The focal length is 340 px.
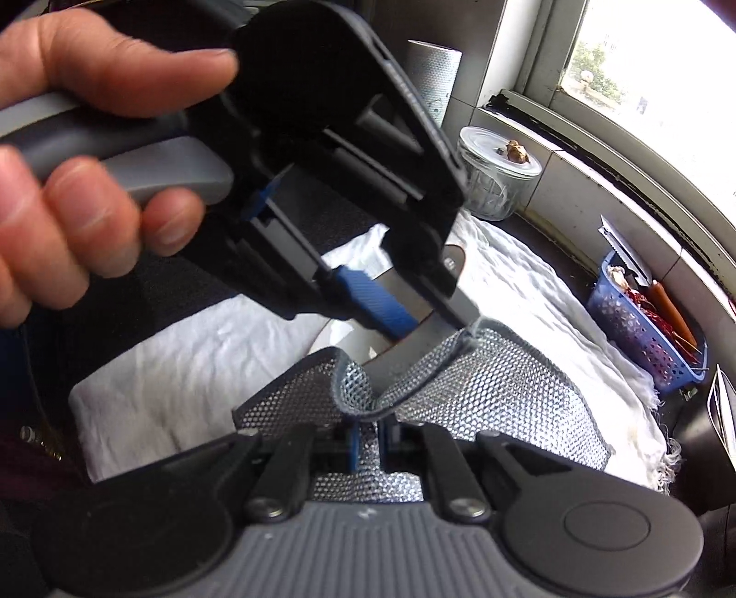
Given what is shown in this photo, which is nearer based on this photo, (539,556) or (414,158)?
(539,556)

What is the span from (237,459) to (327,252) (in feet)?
0.796

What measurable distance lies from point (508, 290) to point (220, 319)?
24.8cm

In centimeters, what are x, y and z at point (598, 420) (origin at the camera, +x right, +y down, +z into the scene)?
(18.7, 7.7, 22.7)

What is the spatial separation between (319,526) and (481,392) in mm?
101

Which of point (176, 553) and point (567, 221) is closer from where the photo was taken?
point (176, 553)

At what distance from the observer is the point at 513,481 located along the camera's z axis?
61 millimetres

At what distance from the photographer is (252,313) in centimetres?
24.3

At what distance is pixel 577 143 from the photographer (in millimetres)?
336

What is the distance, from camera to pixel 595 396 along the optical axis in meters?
0.241

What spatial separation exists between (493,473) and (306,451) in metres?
0.046

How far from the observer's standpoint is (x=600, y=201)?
0.311 m

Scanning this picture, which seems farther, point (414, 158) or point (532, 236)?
point (532, 236)

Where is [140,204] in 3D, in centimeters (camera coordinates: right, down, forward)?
(-5.8, -3.1, 7.0)

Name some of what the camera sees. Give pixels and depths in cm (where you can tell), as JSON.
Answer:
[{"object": "silver mesh scrubbing cloth", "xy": [482, 404]}, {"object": "blue perforated basket", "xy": [643, 331], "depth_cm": 24.5}, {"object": "lidded glass jar", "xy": [499, 173]}]

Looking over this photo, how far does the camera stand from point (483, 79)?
1.136 feet

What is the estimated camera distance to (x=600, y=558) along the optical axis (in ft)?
0.110

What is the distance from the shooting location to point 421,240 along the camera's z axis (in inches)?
4.23
